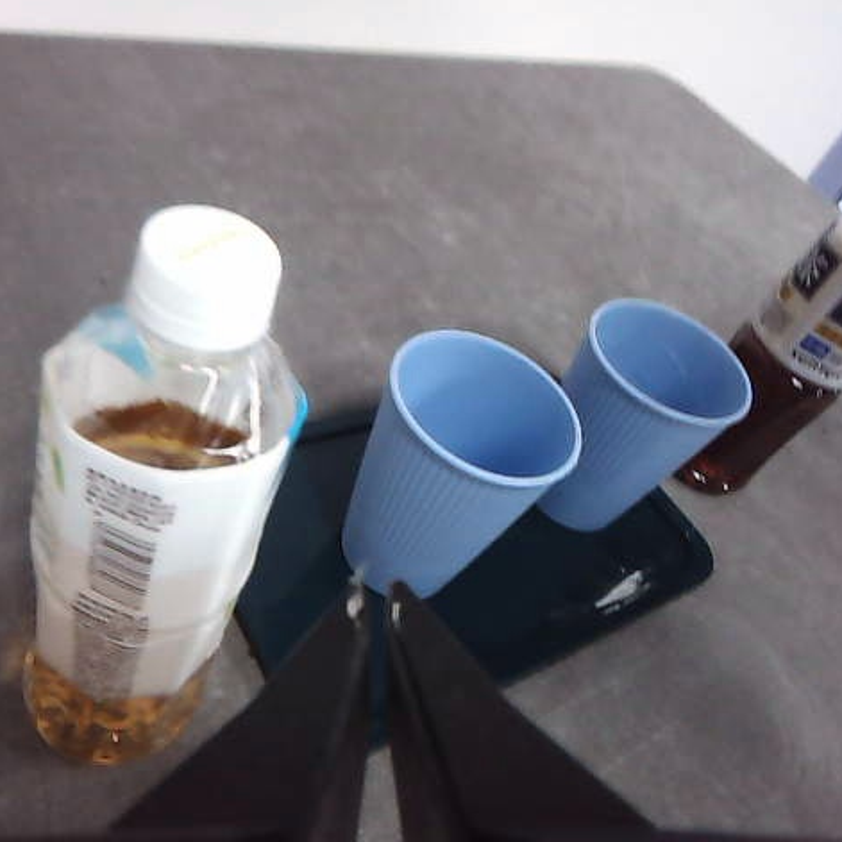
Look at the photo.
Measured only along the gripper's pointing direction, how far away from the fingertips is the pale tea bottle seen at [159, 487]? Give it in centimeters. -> 6.0 cm
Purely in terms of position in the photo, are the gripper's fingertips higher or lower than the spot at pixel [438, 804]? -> higher
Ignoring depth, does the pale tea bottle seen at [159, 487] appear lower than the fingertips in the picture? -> no
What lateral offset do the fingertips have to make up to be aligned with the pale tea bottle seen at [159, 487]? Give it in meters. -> 0.050 m to the left
